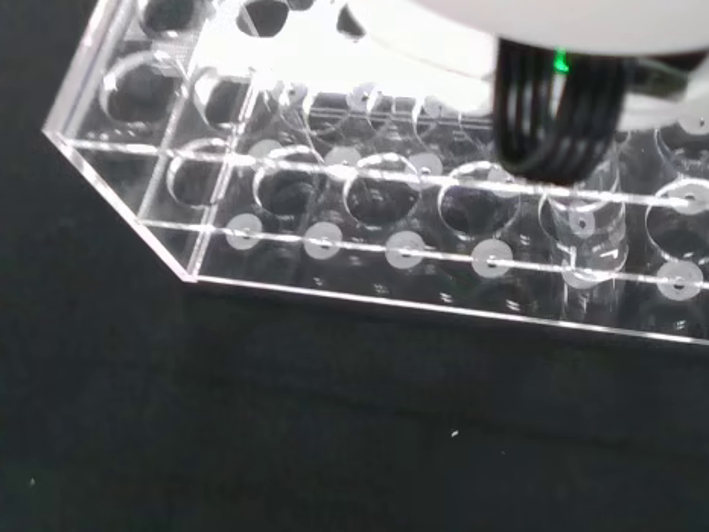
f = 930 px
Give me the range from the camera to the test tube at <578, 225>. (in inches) That's 9.4 inches.
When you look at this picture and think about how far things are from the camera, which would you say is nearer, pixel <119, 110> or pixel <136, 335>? The nearer one is pixel <119, 110>.
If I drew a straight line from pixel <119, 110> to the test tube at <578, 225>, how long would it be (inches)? The distance is about 4.6 inches.
